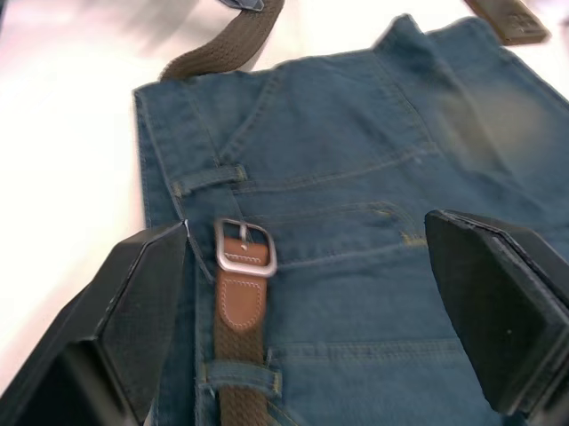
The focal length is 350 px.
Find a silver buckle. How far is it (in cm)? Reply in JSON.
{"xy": [265, 271], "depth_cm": 21.4}
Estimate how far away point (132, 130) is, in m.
0.28
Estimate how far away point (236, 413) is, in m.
0.17
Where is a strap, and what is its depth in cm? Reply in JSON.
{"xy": [242, 39], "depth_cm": 31.1}
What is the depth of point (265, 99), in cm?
30.7
